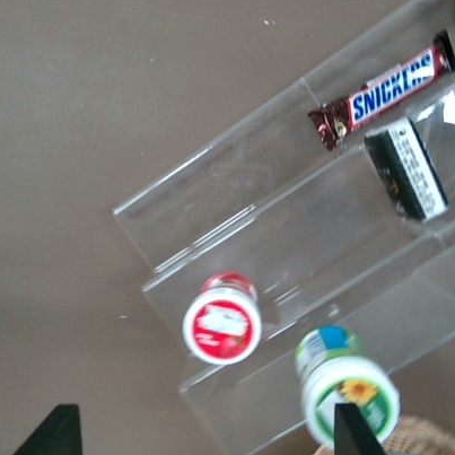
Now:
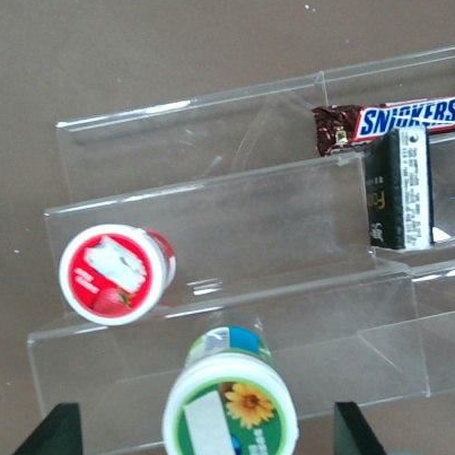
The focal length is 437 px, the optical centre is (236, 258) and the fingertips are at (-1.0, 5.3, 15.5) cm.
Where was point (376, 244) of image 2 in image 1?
[403, 215]
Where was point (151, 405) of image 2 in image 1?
[284, 402]
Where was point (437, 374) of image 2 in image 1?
out of view
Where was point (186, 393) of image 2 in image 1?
[315, 399]
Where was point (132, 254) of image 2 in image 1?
[231, 309]
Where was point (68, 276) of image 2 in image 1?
[193, 341]
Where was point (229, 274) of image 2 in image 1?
[298, 280]
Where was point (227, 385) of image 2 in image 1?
[339, 384]
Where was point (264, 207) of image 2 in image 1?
[303, 218]
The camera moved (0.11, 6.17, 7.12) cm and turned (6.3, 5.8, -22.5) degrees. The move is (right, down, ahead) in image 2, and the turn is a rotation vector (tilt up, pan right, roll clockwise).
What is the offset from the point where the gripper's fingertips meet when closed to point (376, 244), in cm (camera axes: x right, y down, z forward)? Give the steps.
In image 1: (403, 215)
Lens distortion: small
With the camera's turn undone = (403, 215) rotated by (-6.3, -5.8, 22.5) degrees = (350, 319)
Shift in y = 319 - 244 = 75 px
Pixels from centre = 319 - 258 = 61 px
Depth = (focal length × move down - pixels from centre × move ahead) / shift = (437 × 6.17 - 61 × 7.12) / 75 = (2696.29 - 434.32) / 75 = 2261.97 / 75 = 30.2 cm
Right of the camera = (x - centre x) × depth / focal length = (376 - 236) × 30.2 / 437 = 9.7 cm
Down from the camera = (y - centre y) × depth / focal length = (244 - 258) × 30.2 / 437 = -1.0 cm
From the fingertips = (right, down, depth) - fingertips = (9.7, -1.0, 30.2) - (-1.0, 5.3, 15.5) = (10.7, -6.3, 14.7) cm
Between the fingers? no
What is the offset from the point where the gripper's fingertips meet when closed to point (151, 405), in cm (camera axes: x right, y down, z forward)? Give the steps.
In image 1: (284, 402)
Lens distortion: small
With the camera's turn undone = (284, 402) rotated by (-6.3, -5.8, 22.5) degrees = (171, 456)
Shift in y = 456 - 405 = 51 px
Pixels from centre = 456 - 258 = 198 px
Depth = (focal length × move down - pixels from centre × move ahead) / shift = (437 × 6.17 - 198 × 7.12) / 51 = (2696.29 - 1409.76) / 51 = 1286.53 / 51 = 25.2 cm
Right of the camera = (x - centre x) × depth / focal length = (151 - 236) × 25.2 / 437 = -4.9 cm
Down from the camera = (y - centre y) × depth / focal length = (405 - 258) × 25.2 / 437 = 8.5 cm
From the fingertips = (right, down, depth) - fingertips = (-4.9, 8.5, 25.2) - (-1.0, 5.3, 15.5) = (-3.9, 3.2, 9.7) cm
Between the fingers? no
